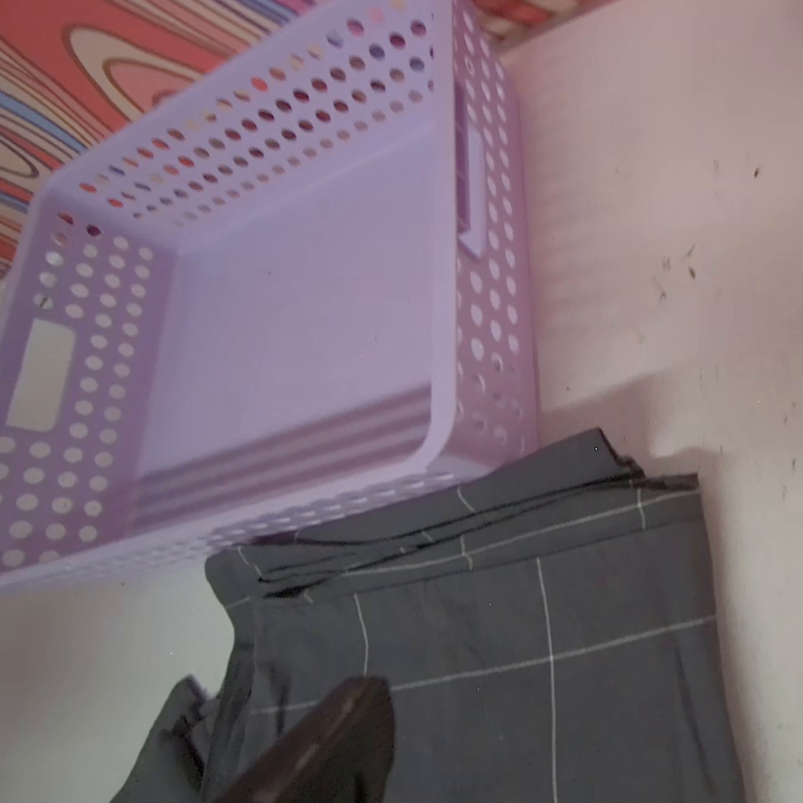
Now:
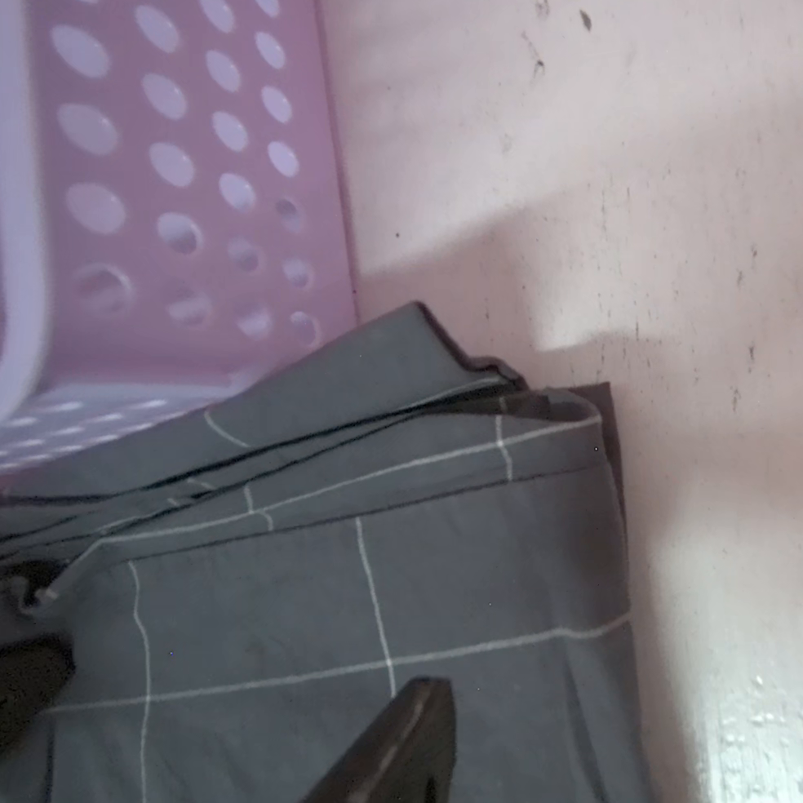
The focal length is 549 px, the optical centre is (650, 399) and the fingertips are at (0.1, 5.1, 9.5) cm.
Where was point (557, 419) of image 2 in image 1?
[676, 490]
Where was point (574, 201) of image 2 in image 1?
[683, 372]
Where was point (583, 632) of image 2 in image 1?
[691, 622]
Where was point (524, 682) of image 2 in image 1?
[647, 664]
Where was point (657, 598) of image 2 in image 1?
[732, 623]
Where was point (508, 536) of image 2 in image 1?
[641, 564]
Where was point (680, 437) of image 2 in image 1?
[746, 515]
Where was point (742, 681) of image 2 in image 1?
[792, 682]
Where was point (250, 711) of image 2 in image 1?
[445, 696]
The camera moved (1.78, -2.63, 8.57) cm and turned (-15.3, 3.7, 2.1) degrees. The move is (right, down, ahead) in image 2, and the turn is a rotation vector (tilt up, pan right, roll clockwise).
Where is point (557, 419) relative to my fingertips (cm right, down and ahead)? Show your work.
Match in image 1: (676, 490)
Lens distortion: small
With the camera's turn undone = (676, 490) rotated by (15.3, -3.7, -2.1) degrees = (641, 342)
Shift in x = 641 − 557 = 84 px
Pixels from centre = 641 − 650 = -9 px
Depth = (focal length × move right − pixels from centre × move ahead) ÷ shift = (549 × 1.78 − (-9) × 8.57) ÷ 84 = (977.22 − (-77.13)) ÷ 84 = 1054.35 ÷ 84 = 12.6 cm
Right of the camera = (x − centre x) × depth ÷ focal length = (557 − 650) × 12.6 ÷ 549 = -2.1 cm
Down from the camera = (y − centre y) × depth ÷ focal length = (419 − 399) × 12.6 ÷ 549 = 0.5 cm
Offset = (right, down, depth) − fingertips = (-2.1, 0.5, 12.6) − (0.1, 5.1, 9.5) = (-2.2, -4.6, 3.1) cm
Between the fingers? no
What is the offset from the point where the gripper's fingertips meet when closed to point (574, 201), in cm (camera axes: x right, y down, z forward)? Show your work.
Match in image 1: (683, 372)
Lens distortion: small
With the camera's turn undone = (683, 372) rotated by (15.3, -3.7, -2.1) degrees = (644, 219)
Shift in x = 644 − 574 = 70 px
Pixels from centre = 644 − 650 = -6 px
Depth = (focal length × move right − pixels from centre × move ahead) ÷ shift = (549 × 1.78 − (-6) × 8.57) ÷ 70 = (977.22 − (-51.42)) ÷ 70 = 1028.64 ÷ 70 = 14.7 cm
Right of the camera ≈ -2.0 cm
Down from the camera ≈ -4.9 cm
Offset = (right, down, depth) − fingertips = (-2.0, -4.9, 14.7) − (0.1, 5.1, 9.5) = (-2.1, -10.0, 5.2) cm
Between the fingers? no
